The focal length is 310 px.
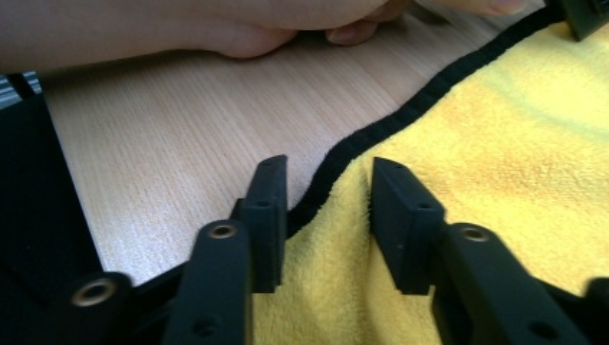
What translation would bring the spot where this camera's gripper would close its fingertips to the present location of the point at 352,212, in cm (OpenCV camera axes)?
(0.6, 0.4, -1.7)

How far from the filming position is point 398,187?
8.3cm

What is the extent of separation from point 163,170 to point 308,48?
0.09m

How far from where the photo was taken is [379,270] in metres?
0.09

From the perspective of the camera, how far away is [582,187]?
0.10m

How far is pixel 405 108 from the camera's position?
0.460 feet

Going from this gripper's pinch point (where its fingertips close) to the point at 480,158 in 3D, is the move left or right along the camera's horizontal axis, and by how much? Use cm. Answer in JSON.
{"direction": "right", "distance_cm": 5.3}

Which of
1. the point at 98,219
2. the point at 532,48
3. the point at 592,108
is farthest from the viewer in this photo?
the point at 532,48

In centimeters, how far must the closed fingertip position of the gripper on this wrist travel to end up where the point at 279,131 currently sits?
3.8

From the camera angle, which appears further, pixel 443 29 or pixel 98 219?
pixel 443 29

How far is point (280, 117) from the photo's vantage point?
0.14m

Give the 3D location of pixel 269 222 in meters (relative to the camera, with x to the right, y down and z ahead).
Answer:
(-0.008, 0.011, 0.074)

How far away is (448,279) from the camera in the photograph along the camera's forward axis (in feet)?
0.22

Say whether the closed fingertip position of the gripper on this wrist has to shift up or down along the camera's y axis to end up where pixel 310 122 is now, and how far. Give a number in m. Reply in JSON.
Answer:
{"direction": "up", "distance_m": 0.030}

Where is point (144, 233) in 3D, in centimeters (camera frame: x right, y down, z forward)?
(-5.6, 2.1, 11.0)

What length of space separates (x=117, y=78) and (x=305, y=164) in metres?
0.10

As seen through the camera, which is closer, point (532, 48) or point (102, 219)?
point (102, 219)

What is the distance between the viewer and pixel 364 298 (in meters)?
0.09

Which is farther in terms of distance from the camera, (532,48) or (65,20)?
(532,48)

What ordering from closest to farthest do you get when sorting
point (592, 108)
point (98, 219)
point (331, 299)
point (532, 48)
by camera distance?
point (331, 299)
point (98, 219)
point (592, 108)
point (532, 48)

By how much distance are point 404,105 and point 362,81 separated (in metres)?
0.02

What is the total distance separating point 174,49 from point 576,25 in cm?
20.0

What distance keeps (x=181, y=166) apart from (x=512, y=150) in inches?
4.85

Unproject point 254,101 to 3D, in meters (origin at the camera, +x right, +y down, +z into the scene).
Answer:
(-0.022, -0.032, 0.141)

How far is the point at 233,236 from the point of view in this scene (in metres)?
0.07

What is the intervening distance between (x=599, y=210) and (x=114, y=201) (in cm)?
16.8

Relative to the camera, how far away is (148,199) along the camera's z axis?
11.6 centimetres
